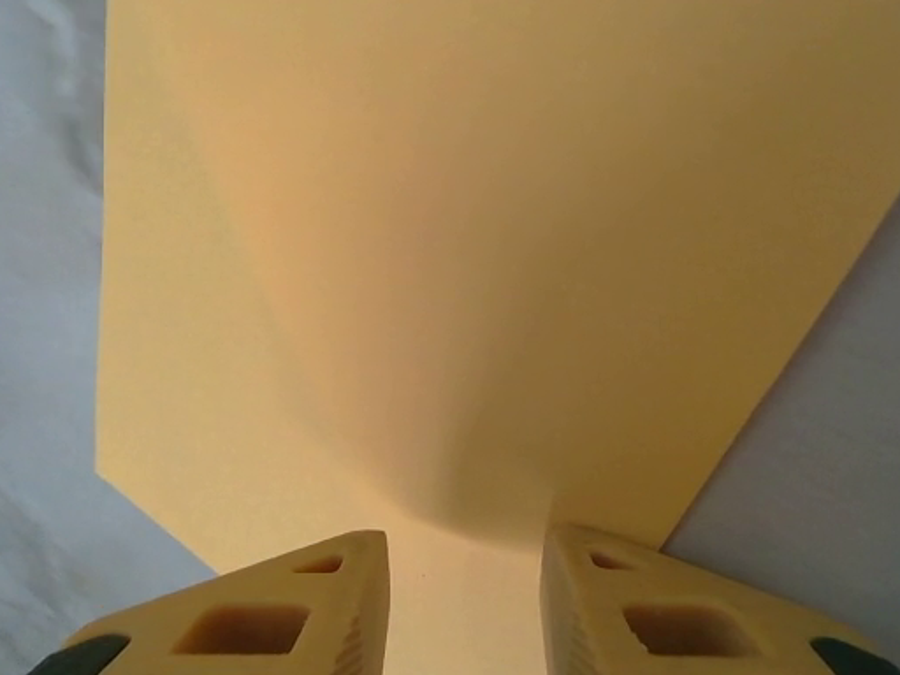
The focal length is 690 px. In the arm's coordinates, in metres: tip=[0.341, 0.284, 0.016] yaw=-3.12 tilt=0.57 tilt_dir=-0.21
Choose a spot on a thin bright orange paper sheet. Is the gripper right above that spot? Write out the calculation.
Thin bright orange paper sheet: at (494, 185)
Where the gripper would land: (487, 540)
Offset right in the image ≈ 0.002 m
Offset up in the image ≈ 0.050 m
Image right, in the arm's axes = (cos(yaw), sin(yaw)) = (cos(-3.12), sin(-3.12)) = (-1.000, -0.022)
Image up, in the arm's axes = (-sin(yaw), cos(yaw)) = (0.022, -1.000)
Move = offset right × image right + offset up × image up = 0.002 × (-1.000, -0.022) + 0.050 × (0.022, -1.000) = (-0.001, -0.050) m
New position = tip + move = (0.341, 0.284) + (-0.001, -0.050) = (0.340, 0.234) m
Distance to move = √((-0.001)² + (-0.050)²) = 0.050 m
Lined up (within 0.02 m)? 0.050 ≥ 0.02, so no
